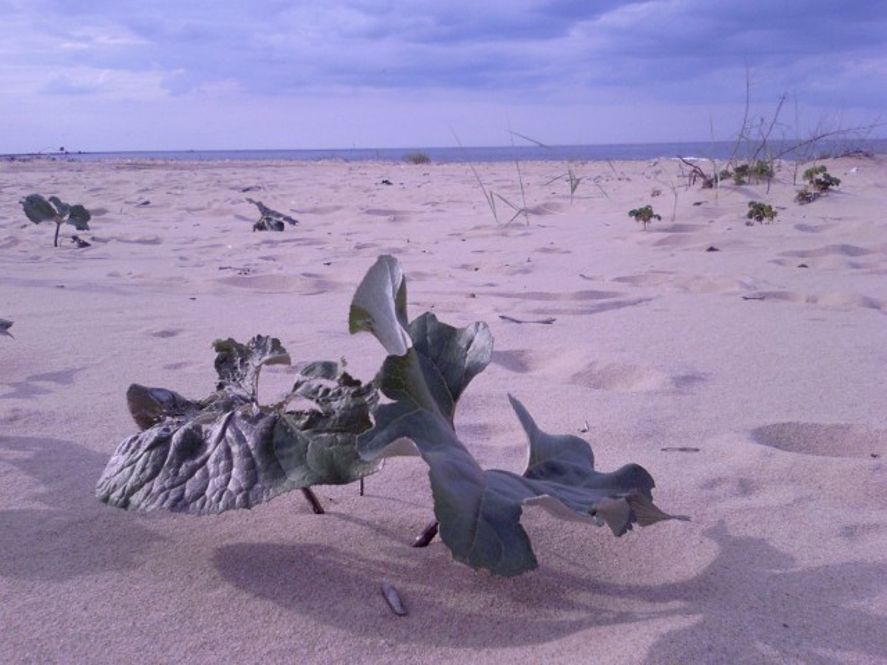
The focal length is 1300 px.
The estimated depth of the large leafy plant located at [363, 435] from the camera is 941 mm.
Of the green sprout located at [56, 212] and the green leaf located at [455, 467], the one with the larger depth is the green sprout.
